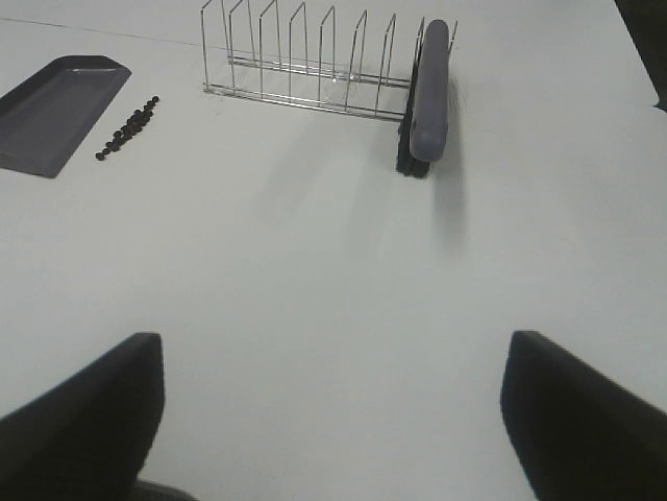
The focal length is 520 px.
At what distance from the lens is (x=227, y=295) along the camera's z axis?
43.8 centimetres

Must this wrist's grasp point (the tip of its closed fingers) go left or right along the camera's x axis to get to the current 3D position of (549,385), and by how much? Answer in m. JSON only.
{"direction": "right", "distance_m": 0.041}

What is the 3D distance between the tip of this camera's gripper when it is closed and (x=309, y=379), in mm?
279

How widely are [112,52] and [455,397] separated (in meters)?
0.629

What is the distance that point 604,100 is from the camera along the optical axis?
686mm

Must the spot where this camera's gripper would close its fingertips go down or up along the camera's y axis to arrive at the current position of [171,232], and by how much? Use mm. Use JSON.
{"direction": "up", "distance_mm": 31}

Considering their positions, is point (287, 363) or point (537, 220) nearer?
point (287, 363)

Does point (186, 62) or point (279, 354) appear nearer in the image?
point (279, 354)

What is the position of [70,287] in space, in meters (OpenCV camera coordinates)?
(-0.218, 0.046, 0.436)

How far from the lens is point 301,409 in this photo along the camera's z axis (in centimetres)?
37.1

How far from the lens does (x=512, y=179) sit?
56.6cm

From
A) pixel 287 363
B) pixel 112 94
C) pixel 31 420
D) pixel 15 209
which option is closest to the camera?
pixel 31 420

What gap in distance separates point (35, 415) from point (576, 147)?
25.06 inches

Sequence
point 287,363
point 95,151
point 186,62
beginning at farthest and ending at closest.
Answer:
point 186,62
point 95,151
point 287,363

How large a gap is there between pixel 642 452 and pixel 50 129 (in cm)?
64.3

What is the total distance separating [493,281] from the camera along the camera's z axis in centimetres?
46.2

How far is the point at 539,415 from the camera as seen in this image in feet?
0.340

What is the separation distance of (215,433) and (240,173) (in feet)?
0.912

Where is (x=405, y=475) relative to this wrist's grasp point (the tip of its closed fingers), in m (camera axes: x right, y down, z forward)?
(0.047, 0.128, 0.223)

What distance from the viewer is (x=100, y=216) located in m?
0.496

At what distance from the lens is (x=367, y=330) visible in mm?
420

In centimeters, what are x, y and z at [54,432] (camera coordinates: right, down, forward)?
(-4.0, 2.9, 7.6)

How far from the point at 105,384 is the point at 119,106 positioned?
23.71 inches

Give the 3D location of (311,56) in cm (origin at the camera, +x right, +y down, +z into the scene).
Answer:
(-3.2, -24.6, 73.3)

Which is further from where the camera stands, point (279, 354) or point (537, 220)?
point (537, 220)

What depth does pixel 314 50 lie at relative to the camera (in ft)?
2.443

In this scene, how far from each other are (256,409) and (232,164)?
28.1cm
